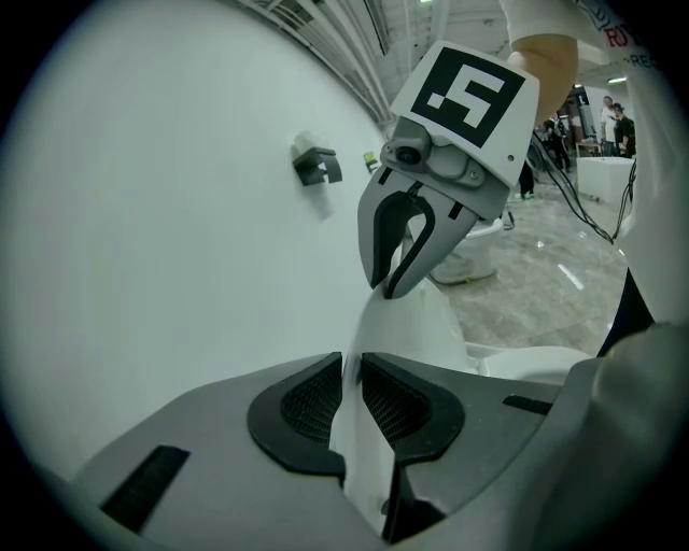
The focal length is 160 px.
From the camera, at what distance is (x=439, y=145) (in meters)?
0.09

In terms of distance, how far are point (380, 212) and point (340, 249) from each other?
0.53m

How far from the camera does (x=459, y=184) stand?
9.4 cm

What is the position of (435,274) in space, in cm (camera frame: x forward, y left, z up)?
(122.3, -70.2, -1.2)

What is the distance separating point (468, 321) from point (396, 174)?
3.473 feet

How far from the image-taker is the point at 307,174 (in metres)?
0.51

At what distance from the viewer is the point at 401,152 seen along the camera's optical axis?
0.10 metres

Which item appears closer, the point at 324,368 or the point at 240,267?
the point at 324,368

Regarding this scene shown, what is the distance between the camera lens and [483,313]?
815 millimetres

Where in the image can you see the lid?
[415,313]

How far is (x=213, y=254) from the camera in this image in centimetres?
25.4

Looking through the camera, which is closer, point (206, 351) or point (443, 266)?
point (206, 351)

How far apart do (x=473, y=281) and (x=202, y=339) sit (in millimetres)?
1462

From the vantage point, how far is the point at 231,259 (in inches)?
11.25

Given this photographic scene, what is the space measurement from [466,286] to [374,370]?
128.8cm

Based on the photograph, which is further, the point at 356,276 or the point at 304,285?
the point at 356,276

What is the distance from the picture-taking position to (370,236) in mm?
147

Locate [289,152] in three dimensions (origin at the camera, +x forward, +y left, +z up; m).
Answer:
(0.476, 0.208, 0.427)
